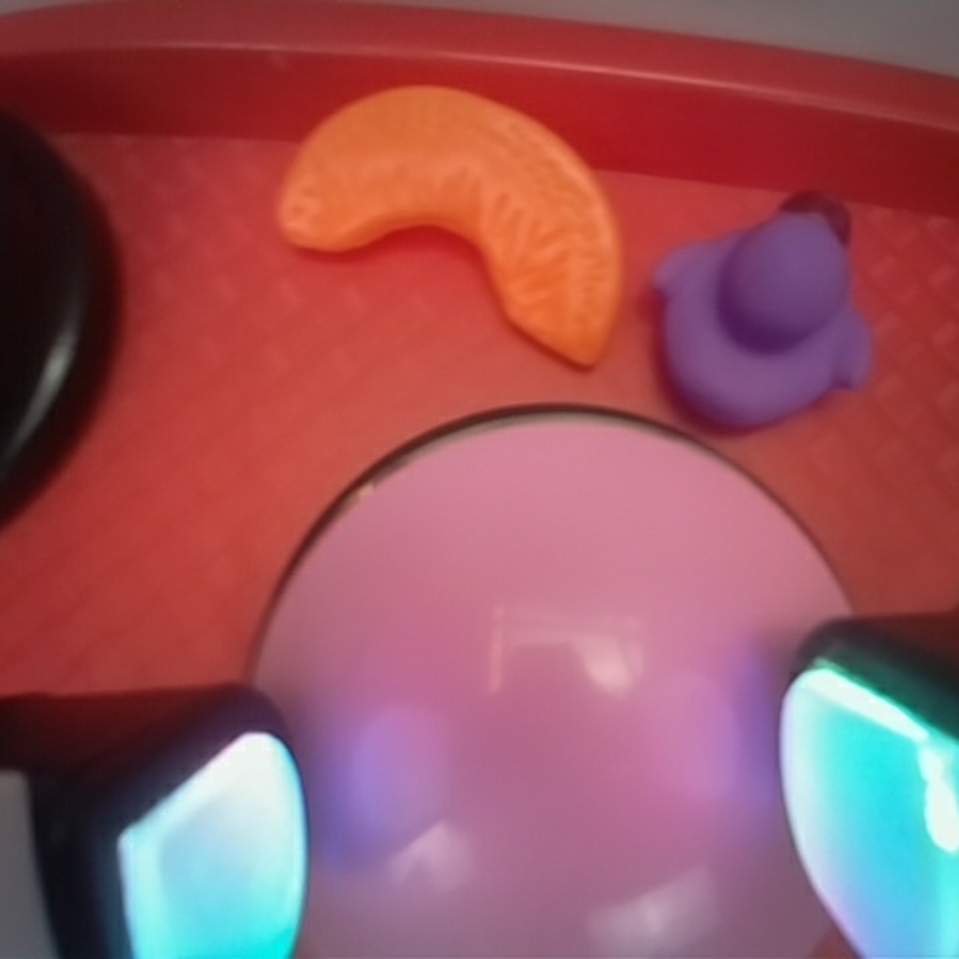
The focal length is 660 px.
Would it be a mistake to describe the purple duck as being to the left of the pink dome in this photo?
yes
If the arm carries something sideways from the pink dome to the purple duck, which direction does it move across the picture, left or right?
right
In top-left-origin pixel coordinates, would checking whether the y of the pink dome exceeds the y of the purple duck return true?
yes
